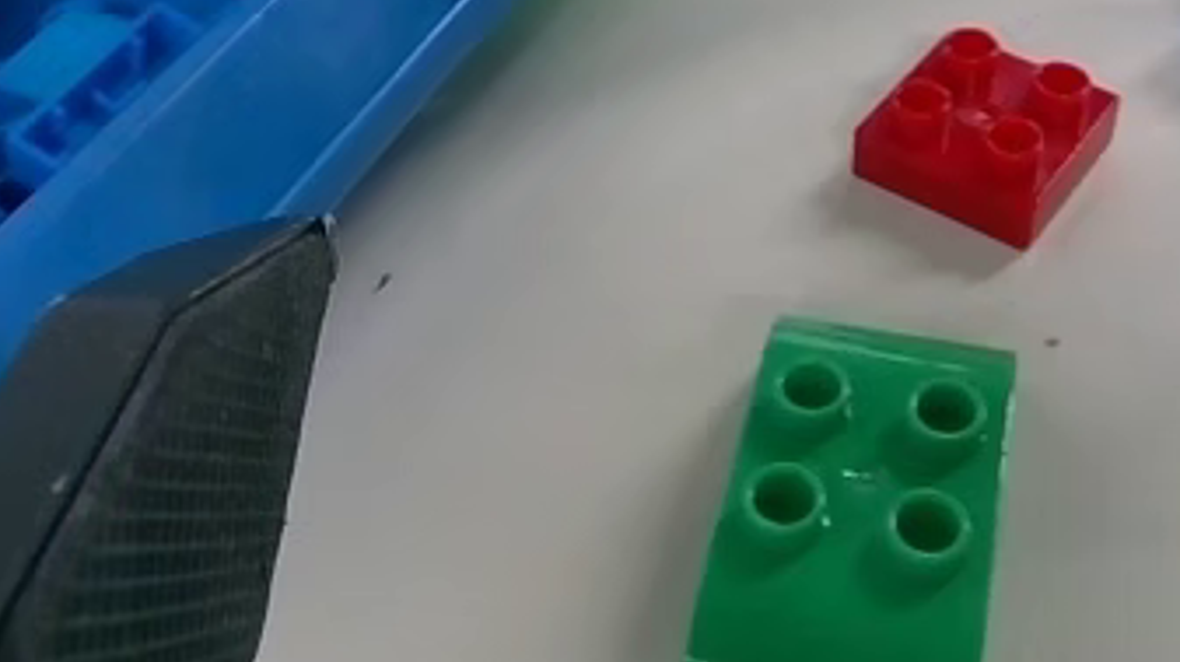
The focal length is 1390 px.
(1) Which half of the picture would contain the red block at pixel (982, 138), right or left, after a flip that keeps the top and bottom edges where they are?
Solution: left
(2) If the red block at pixel (982, 138) were pushed a little toward the left edge of the frame, would it get farther from the centre?
Solution: no
